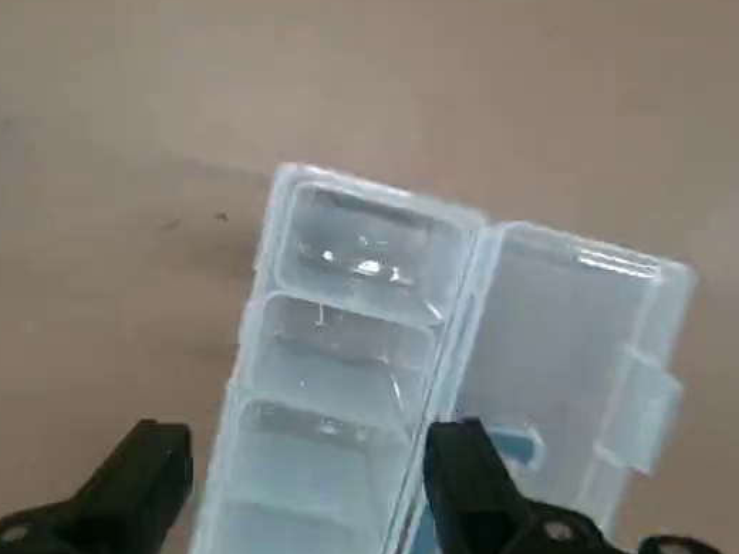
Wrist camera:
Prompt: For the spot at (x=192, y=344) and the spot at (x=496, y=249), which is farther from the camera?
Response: The spot at (x=192, y=344)

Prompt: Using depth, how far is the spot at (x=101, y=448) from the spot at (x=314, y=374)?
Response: 0.168 m

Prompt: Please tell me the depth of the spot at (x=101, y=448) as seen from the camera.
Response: 0.378 m

